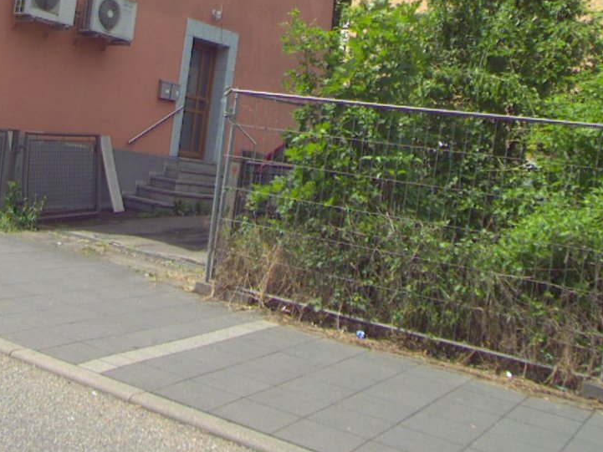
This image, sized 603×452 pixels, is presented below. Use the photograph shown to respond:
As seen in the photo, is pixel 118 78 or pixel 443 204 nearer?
pixel 443 204

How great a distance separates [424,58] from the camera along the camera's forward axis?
7.87m

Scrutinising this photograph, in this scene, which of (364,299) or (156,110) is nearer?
(364,299)

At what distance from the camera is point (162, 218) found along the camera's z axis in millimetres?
12892

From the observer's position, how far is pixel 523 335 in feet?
23.3

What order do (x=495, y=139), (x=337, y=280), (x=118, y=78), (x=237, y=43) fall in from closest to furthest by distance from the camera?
1. (x=337, y=280)
2. (x=495, y=139)
3. (x=118, y=78)
4. (x=237, y=43)

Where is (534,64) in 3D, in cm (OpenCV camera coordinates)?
(245, -169, 928)

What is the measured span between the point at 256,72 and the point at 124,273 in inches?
320

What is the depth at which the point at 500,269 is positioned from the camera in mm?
7117

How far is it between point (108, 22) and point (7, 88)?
1834 millimetres

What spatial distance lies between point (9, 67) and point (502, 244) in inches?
282

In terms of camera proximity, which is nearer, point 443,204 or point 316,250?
point 316,250

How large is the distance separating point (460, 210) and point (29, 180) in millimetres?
5480

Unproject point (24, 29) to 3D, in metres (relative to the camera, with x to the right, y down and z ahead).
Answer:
(-4.04, -2.76, 11.45)

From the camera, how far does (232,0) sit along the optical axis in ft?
49.4

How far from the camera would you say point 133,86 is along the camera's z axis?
526 inches

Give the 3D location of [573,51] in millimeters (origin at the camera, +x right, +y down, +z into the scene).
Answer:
(2663, -1695, 8694)

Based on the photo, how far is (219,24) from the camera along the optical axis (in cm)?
1480

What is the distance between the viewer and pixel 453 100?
955 cm

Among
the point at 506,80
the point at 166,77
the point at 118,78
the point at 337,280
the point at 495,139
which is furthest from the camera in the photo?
the point at 166,77

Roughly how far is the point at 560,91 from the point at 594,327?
273cm

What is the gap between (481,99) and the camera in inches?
351

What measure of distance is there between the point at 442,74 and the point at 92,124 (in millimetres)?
6237
